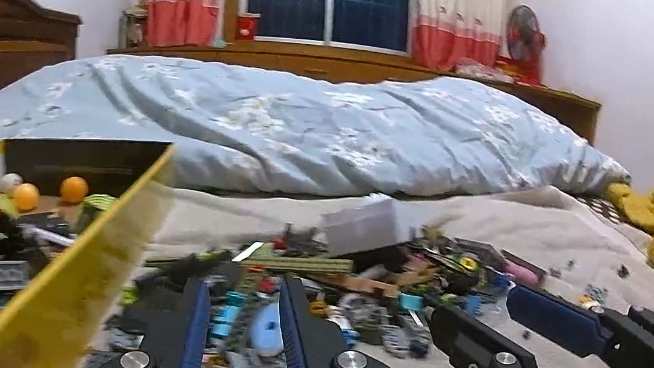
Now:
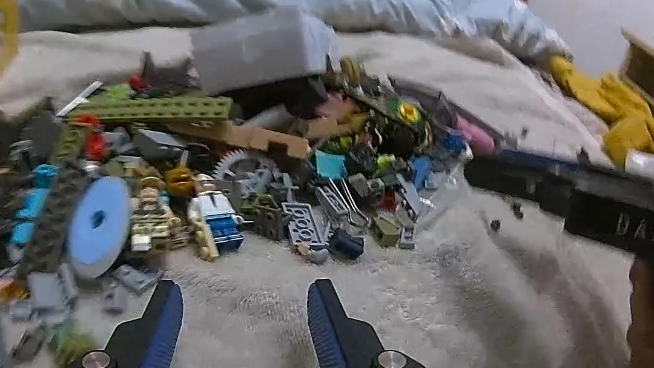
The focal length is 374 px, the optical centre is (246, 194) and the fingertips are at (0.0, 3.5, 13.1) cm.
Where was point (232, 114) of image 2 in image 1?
[351, 270]
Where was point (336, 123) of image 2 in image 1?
[416, 275]
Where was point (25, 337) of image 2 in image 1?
out of view
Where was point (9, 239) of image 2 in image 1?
[211, 332]
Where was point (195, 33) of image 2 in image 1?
[325, 214]
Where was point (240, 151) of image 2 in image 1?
[354, 293]
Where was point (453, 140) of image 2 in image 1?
[502, 280]
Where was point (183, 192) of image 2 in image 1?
[320, 315]
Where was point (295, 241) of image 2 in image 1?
[388, 345]
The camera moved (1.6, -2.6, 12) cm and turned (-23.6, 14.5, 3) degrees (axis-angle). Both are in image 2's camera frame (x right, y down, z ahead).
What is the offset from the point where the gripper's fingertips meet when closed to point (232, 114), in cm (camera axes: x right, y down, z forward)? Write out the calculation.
In image 1: (351, 270)
Lens distortion: too large to triangulate
Depth ≈ 22.9 cm
Right of the camera = (x − centre x) × depth / focal length = (232 − 246) × 22.9 / 374 = -0.9 cm
Down from the camera = (y − centre y) × depth / focal length = (114 − 194) × 22.9 / 374 = -4.9 cm
From the fingertips = (right, down, depth) − fingertips = (-0.9, -4.9, 22.9) − (0.0, 3.5, 13.1) = (-0.9, -8.4, 9.8) cm
Between the fingers? no
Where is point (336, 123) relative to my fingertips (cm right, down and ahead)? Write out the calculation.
In image 1: (416, 275)
Lens distortion: too large to triangulate
Depth ≈ 23.1 cm
Right of the camera ≈ 5.7 cm
Down from the camera ≈ -4.5 cm
From the fingertips = (right, down, depth) − fingertips = (5.7, -4.5, 23.1) − (0.0, 3.5, 13.1) = (5.7, -8.0, 10.0) cm
Between the fingers? no
